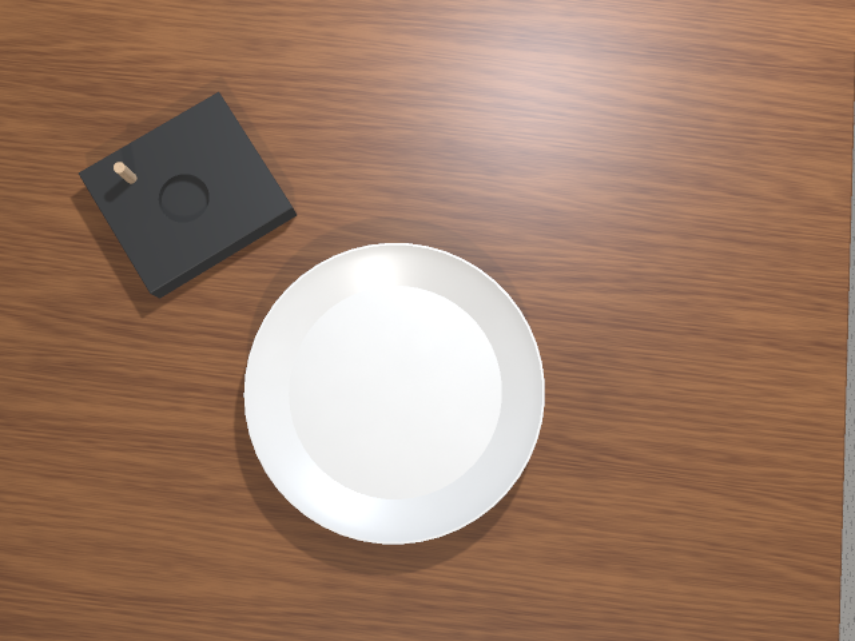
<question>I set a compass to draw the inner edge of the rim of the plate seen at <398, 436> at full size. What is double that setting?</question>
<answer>0.150 m</answer>
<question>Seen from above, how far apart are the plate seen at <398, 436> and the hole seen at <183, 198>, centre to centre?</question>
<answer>0.151 m</answer>
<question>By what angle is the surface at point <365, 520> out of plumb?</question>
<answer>57 deg</answer>
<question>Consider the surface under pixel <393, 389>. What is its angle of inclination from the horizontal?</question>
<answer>0 deg</answer>
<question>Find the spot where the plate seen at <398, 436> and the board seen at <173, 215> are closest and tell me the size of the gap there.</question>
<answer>0.034 m</answer>
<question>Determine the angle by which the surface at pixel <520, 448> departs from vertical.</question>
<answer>55 deg</answer>
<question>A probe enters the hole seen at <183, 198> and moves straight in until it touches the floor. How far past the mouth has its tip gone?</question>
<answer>0.004 m</answer>
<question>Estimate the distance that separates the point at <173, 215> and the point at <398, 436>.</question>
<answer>0.167 m</answer>
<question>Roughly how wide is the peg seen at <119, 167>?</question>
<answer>0.006 m</answer>
